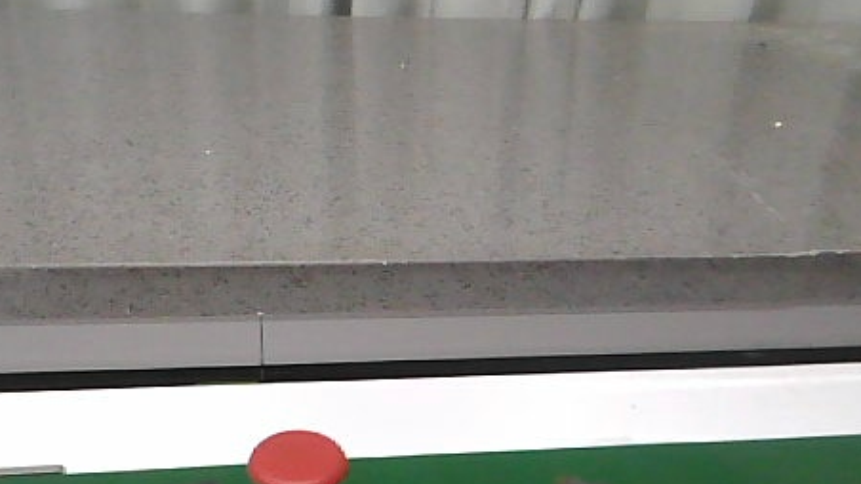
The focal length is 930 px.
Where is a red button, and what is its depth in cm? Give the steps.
Pixel: (296, 463)
Opposite edges: (248, 464), (347, 464)
Apparent size = 347 - 248 = 99 px
Physical size ≈ 3.9 cm
Depth = focal length * physical size / apparent size = 930 * 3.9 / 99 = 36.6 cm
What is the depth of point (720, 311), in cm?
66.2
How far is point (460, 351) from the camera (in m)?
0.660
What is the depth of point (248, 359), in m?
0.645
